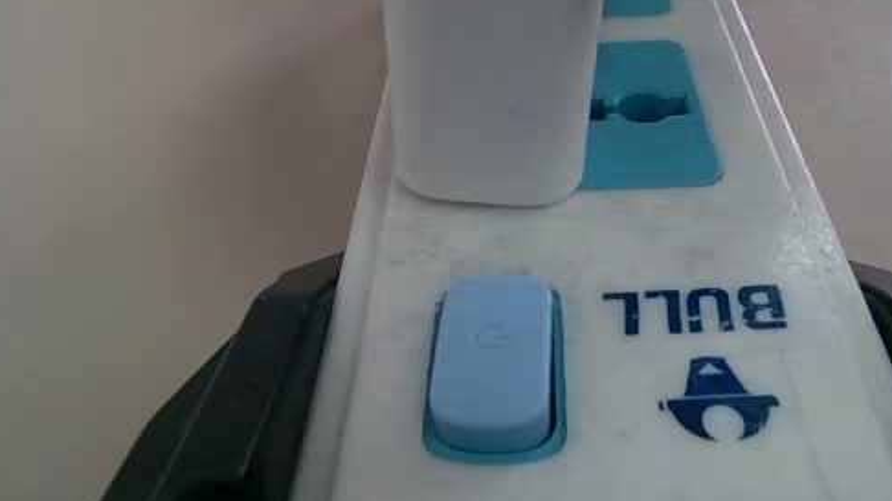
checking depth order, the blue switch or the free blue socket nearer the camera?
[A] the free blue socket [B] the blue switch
B
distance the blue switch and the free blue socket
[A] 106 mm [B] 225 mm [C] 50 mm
C
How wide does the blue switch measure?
11 mm.
